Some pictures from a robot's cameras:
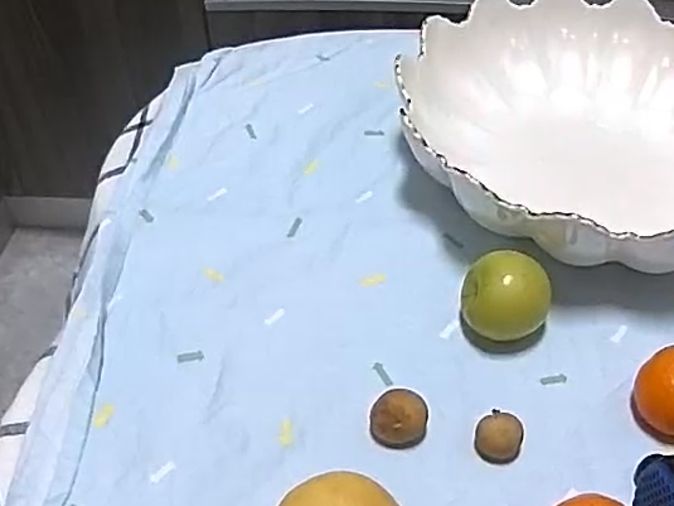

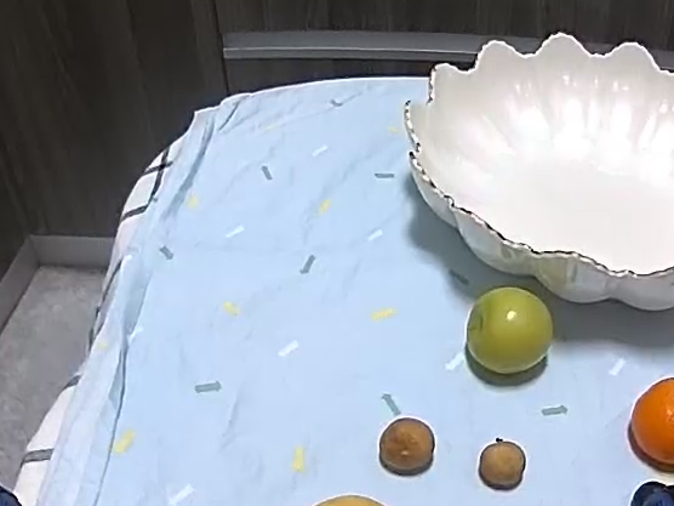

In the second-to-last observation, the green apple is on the right.
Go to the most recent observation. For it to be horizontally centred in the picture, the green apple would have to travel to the left.
